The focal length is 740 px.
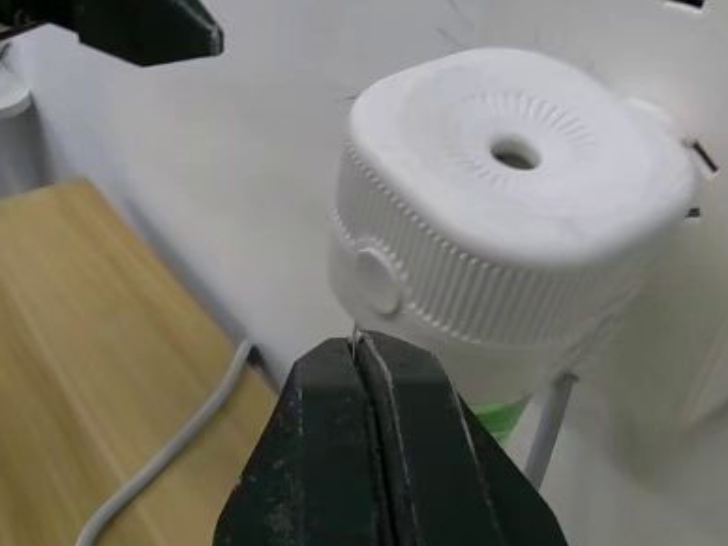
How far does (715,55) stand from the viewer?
6.20 inches

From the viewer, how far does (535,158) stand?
0.469ft

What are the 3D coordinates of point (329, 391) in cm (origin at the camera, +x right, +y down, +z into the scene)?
(-0.4, 1.3, 7.8)

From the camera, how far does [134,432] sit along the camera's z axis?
39.9 centimetres

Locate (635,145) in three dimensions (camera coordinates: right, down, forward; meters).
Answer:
(0.051, -0.024, 0.144)

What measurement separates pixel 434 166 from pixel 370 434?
0.071 metres

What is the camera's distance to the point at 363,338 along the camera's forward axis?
9.1 centimetres

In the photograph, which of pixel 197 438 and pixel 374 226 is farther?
pixel 197 438

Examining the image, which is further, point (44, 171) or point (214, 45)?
point (44, 171)

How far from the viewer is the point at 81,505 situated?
35.8 cm

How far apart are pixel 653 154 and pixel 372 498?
103 mm

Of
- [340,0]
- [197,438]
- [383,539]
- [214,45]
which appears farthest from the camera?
[197,438]

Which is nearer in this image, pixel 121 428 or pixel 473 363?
pixel 473 363

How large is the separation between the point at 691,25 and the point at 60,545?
33.5 cm

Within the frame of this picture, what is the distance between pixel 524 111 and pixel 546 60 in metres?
0.019

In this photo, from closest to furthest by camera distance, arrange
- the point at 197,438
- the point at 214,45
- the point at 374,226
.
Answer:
1. the point at 374,226
2. the point at 214,45
3. the point at 197,438

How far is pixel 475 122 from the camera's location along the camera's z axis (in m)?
0.144

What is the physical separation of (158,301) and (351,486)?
17.93 inches

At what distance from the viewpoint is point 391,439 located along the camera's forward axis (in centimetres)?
7.0

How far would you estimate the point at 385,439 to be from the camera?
0.233 ft

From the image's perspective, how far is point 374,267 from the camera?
14.0 centimetres

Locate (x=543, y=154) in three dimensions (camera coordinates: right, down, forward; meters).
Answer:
(0.033, -0.022, 0.141)

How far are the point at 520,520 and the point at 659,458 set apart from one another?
0.181m
